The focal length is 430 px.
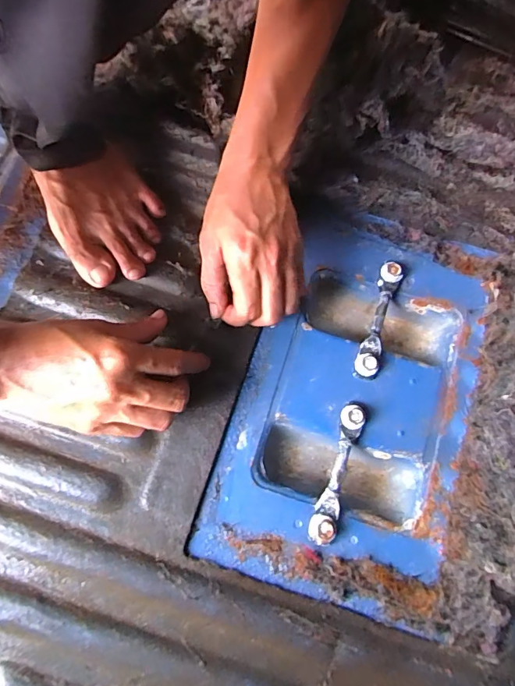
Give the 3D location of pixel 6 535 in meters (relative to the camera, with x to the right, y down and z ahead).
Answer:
(-0.209, 0.160, 0.361)

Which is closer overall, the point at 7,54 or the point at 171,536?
the point at 7,54

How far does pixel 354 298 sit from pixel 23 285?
327 mm

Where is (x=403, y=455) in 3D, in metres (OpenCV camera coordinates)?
(0.132, 0.103, 0.395)

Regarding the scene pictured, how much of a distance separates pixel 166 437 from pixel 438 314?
29.2 cm

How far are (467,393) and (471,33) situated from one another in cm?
40.7

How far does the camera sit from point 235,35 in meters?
0.41

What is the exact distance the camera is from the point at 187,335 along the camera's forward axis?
0.41 m

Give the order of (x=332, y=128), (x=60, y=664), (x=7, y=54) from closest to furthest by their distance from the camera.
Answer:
1. (x=7, y=54)
2. (x=60, y=664)
3. (x=332, y=128)

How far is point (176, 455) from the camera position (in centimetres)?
38.5

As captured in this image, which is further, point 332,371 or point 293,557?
point 332,371

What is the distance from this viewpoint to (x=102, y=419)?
12.89 inches

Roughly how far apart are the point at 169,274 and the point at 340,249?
6.95 inches

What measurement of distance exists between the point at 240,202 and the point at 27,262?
8.97 inches

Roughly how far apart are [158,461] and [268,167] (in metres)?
0.27

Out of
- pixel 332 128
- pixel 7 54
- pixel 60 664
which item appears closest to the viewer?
pixel 7 54

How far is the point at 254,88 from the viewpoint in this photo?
1.108ft

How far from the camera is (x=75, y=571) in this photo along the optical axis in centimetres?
36.0

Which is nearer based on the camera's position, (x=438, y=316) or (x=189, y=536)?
(x=189, y=536)

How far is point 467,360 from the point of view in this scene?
41.9 centimetres

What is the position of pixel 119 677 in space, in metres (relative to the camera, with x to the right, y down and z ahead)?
(-0.107, 0.261, 0.339)

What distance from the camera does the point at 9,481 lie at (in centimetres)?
37.7

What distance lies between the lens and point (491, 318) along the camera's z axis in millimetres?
421
